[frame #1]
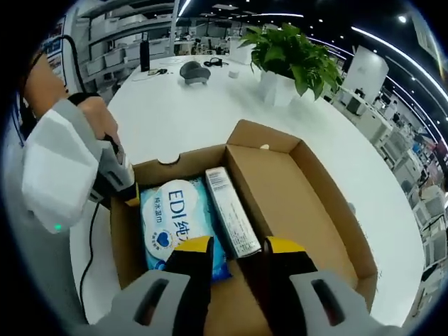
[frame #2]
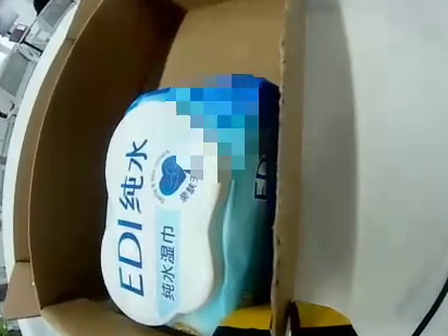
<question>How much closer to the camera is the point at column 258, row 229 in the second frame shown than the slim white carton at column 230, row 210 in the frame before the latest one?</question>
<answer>64mm.</answer>
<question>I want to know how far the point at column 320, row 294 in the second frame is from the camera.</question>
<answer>114mm.</answer>
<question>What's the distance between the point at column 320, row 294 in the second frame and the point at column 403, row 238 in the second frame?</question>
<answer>62mm.</answer>
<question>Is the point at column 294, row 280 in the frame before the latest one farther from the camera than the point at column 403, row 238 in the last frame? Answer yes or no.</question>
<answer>No.</answer>
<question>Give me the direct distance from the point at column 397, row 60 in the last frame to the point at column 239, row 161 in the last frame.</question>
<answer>143mm.</answer>
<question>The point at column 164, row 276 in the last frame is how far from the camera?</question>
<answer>89mm.</answer>
